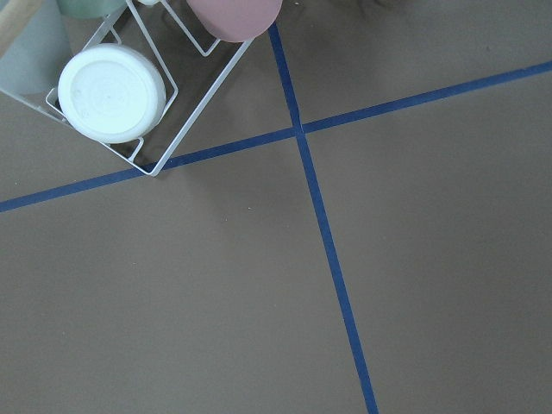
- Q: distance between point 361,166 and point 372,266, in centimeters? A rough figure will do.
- 10 centimetres
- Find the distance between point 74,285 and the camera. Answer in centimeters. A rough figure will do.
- 40 centimetres
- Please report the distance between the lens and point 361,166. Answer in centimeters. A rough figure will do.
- 40 centimetres
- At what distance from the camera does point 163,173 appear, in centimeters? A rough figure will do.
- 40 centimetres
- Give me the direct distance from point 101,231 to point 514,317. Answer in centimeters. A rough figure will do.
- 42 centimetres
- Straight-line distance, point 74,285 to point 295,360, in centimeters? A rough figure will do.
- 23 centimetres
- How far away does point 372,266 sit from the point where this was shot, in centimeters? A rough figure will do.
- 40 centimetres
